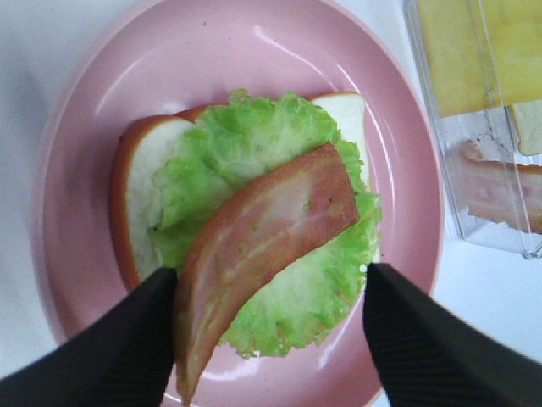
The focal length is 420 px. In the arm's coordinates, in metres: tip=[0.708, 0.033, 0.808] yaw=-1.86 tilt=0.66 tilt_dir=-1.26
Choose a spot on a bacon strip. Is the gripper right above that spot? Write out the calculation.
Bacon strip: at (492, 199)
Spot straight below the gripper: (243, 284)
Gap right in the image ≈ 0.208 m
Gap up in the image ≈ 0.023 m
Image right, in the arm's axes = (cos(yaw), sin(yaw)) = (cos(-1.86), sin(-1.86)) = (-0.285, -0.958)
Image up, in the arm's axes = (-sin(yaw), cos(yaw)) = (0.958, -0.285)
Move = gap right · image right + gap up · image up = 0.208 · (-0.285, -0.958) + 0.023 · (0.958, -0.285) = (-0.037, -0.206) m
Goal = tip + move = (0.708, 0.033) + (-0.037, -0.206) = (0.671, -0.173) m
Length of the move = √((-0.037)² + (-0.206)²) = 0.209 m
Lined up (within 0.02 m)? 0.209 ≥ 0.02, so no
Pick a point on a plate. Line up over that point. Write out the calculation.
Plate: at (174, 55)
Spot straight below the gripper: (243, 284)
Gap right in the image ≈ -0.002 m
Gap up in the image ≈ 0.086 m
Image right, in the arm's axes = (cos(yaw), sin(yaw)) = (cos(-1.86), sin(-1.86)) = (-0.285, -0.958)
Image up, in the arm's axes = (-sin(yaw), cos(yaw)) = (0.958, -0.285)
Move = gap right · image right + gap up · image up = -0.002 · (-0.285, -0.958) + 0.086 · (0.958, -0.285) = (0.083, -0.023) m
Goal = tip + move = (0.708, 0.033) + (0.083, -0.023) = (0.791, 0.010) m
Length of the move = √(0.083² + (-0.023)²) = 0.086 m
Lined up to begin with (within 0.02 m)? 0.086 ≥ 0.02, so no
